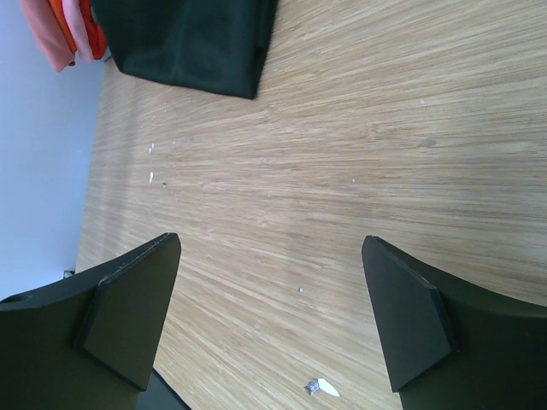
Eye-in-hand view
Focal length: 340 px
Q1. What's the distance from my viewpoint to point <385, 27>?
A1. ~20.2 centimeters

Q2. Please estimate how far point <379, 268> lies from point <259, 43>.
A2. ~22.5 centimeters

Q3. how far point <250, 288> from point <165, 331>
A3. ~16.2 centimeters

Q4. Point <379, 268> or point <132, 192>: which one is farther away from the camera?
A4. point <132, 192>

